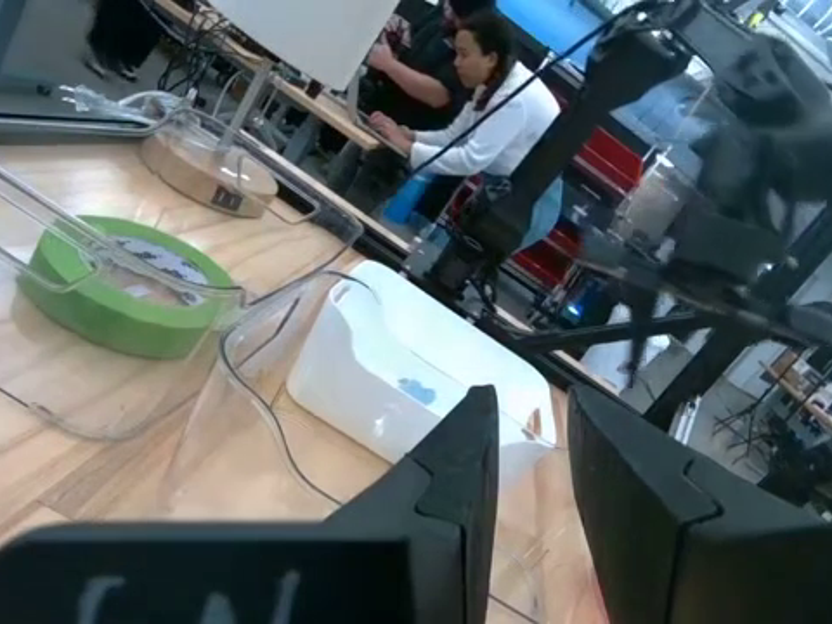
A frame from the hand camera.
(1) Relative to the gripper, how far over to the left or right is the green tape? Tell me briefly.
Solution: Approximately 9.0 inches to the left.
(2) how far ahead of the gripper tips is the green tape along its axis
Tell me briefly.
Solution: Still 8.2 inches.
